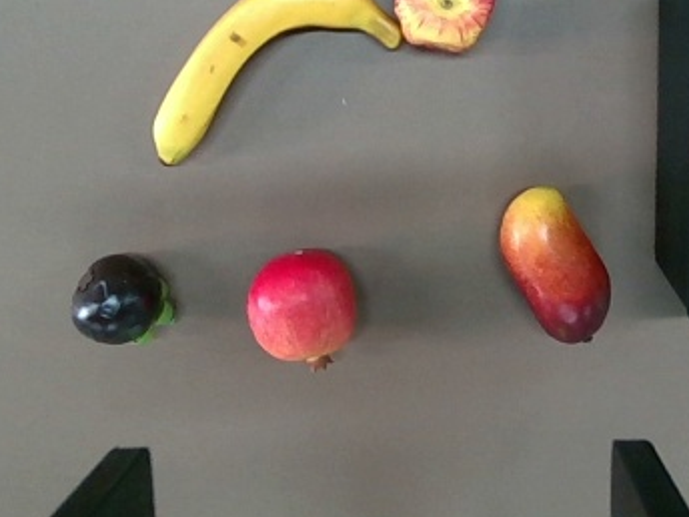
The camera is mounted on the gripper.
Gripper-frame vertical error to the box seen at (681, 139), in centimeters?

It's 5.0 centimeters up.

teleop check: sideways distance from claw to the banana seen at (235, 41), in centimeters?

My estimate is 12.3 centimeters left.

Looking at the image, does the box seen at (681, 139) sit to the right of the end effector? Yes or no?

yes

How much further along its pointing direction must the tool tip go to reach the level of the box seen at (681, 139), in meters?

0.355 meters in the pointing direction.

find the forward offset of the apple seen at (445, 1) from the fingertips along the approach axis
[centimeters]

Something like 34.1 centimeters.

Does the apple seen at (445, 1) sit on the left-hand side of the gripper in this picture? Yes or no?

no

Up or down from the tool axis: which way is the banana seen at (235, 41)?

The gripper should go up.

